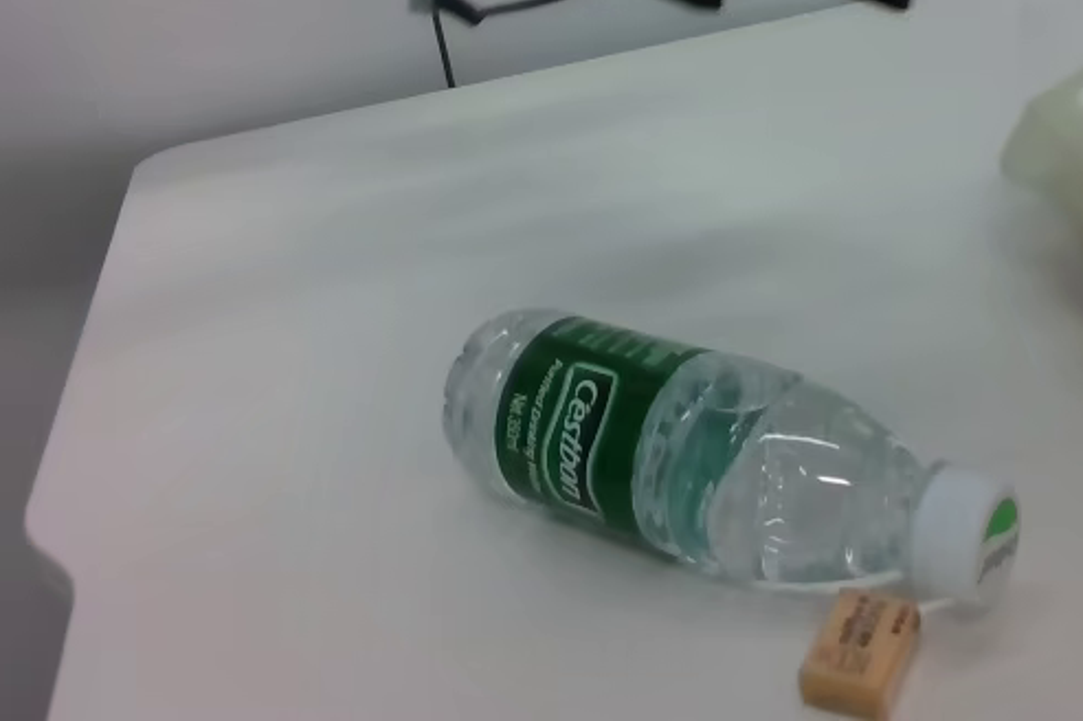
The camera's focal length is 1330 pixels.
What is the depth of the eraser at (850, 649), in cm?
33.6
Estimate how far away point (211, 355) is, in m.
0.557
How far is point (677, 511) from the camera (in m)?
0.366
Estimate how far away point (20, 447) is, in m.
0.883
